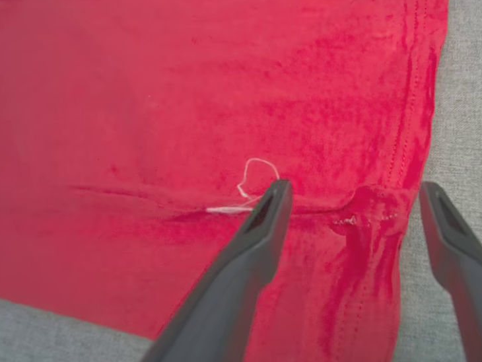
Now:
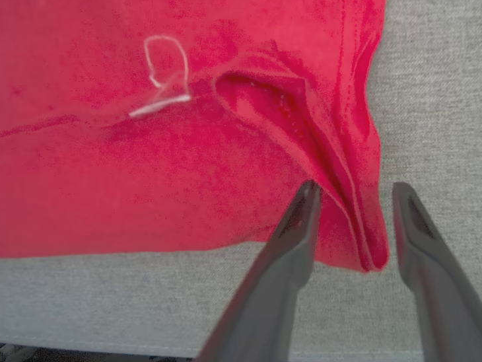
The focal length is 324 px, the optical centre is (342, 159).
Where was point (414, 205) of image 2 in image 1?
on the gripper
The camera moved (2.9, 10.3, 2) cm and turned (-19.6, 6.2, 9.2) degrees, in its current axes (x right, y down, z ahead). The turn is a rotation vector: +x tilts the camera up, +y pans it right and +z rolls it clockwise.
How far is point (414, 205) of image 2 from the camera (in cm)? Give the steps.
In image 1: it moves with the camera, so can't triangulate
Depth ~ 9.7 cm
